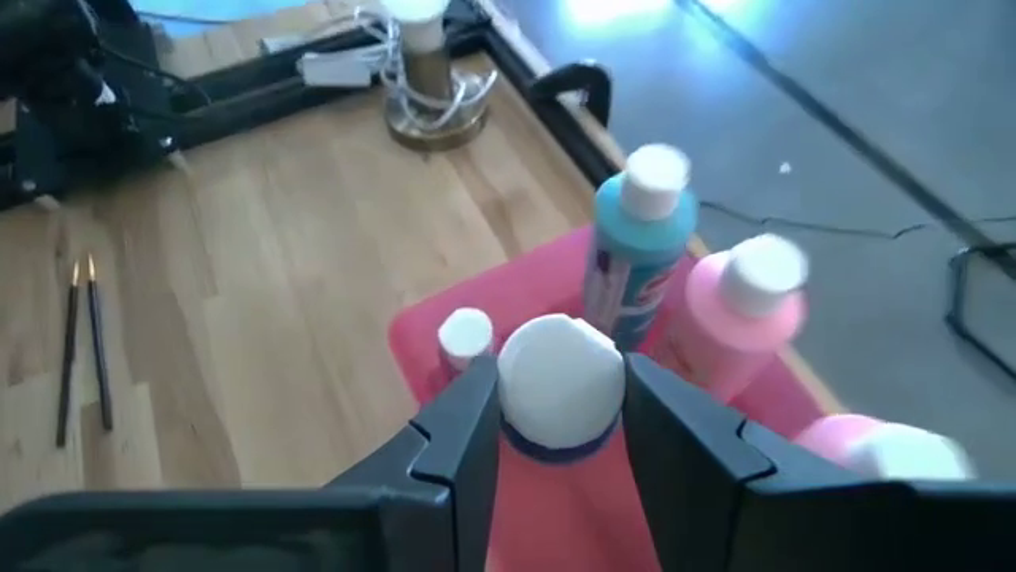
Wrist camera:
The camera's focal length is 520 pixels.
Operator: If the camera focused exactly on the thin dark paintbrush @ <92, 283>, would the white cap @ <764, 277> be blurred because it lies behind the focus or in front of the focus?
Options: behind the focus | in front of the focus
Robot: in front of the focus
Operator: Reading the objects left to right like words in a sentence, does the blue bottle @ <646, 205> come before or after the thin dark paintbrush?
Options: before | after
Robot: after
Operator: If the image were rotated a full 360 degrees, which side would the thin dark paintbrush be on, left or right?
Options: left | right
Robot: left
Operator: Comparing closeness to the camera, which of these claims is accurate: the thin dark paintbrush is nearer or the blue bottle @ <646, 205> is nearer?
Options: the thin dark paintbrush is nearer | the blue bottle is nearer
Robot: the blue bottle is nearer
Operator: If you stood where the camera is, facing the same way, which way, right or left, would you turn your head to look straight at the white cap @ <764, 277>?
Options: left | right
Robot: right
